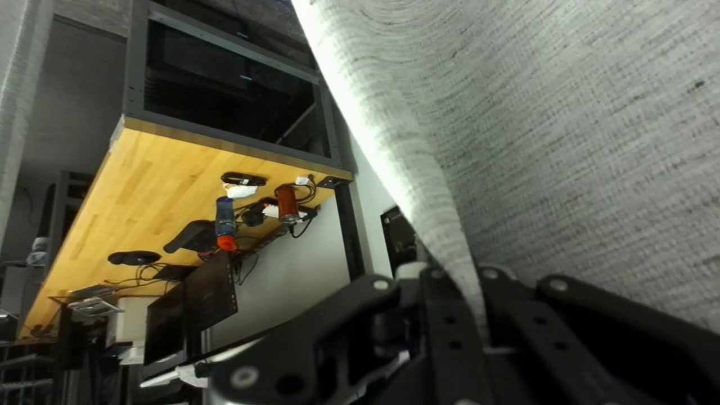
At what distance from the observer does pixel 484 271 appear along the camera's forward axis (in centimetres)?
12.9

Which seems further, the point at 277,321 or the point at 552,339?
the point at 277,321

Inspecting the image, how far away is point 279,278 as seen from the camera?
231.8 cm

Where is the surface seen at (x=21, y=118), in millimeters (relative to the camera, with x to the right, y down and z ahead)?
(-900, -225, 1097)

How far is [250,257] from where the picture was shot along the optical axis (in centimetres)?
264.0

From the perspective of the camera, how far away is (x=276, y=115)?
2.13 metres

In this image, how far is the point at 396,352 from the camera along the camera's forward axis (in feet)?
0.41

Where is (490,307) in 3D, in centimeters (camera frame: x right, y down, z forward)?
(3.5, 2.8, 11.1)

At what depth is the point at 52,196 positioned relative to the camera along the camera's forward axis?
3130 mm

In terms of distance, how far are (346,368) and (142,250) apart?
242.8cm

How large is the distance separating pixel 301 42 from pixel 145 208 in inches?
43.25

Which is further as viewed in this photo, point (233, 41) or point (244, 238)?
point (244, 238)

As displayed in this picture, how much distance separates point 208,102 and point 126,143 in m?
0.51

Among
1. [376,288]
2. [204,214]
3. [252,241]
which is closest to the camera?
[376,288]

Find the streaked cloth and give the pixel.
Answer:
(562, 140)

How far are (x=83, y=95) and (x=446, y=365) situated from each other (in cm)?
284.8

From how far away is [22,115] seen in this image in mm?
1104

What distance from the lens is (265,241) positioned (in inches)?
97.48
